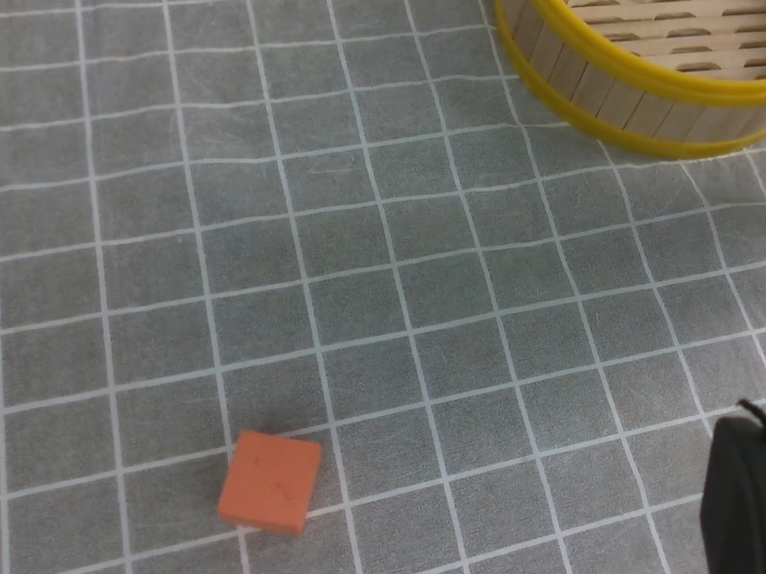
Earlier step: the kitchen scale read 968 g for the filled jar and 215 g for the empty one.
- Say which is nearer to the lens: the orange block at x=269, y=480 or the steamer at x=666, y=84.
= orange block
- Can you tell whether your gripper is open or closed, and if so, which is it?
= Can't tell; only one dark part shows
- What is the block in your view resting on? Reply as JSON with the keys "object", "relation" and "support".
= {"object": "orange block", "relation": "on", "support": "grey surface with a white grid"}
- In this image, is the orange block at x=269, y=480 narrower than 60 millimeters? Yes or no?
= Yes
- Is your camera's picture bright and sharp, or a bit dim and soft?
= A bit dim and soft
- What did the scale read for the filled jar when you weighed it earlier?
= 968 g
